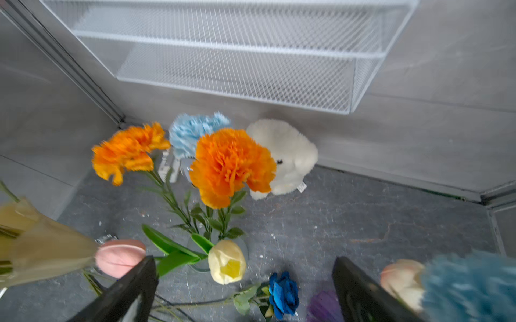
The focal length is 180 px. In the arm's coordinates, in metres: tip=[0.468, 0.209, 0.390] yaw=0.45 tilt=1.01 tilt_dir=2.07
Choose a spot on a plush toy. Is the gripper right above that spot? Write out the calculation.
Plush toy: pixel (293, 151)
Going straight down, the gripper lands at: (262, 274)
Offset right in the image: about 0.065 m
Offset up in the image: about 0.178 m
Image right, in the arm's axes = (cos(yaw), sin(yaw)) = (cos(0.45), sin(0.45)) = (0.900, 0.435)
Image up, in the arm's axes = (-sin(yaw), cos(yaw)) = (-0.435, 0.900)
Move = offset right * image right + offset up * image up = 0.065 * (0.900, 0.435) + 0.178 * (-0.435, 0.900) = (-0.019, 0.188) m
Goal = tip + move = (0.468, 0.209) + (-0.019, 0.188) = (0.449, 0.397) m
Length of the move = sqrt((-0.019)^2 + 0.188^2) = 0.189 m
Lined up (within 0.02 m)? 0.189 >= 0.02, so no
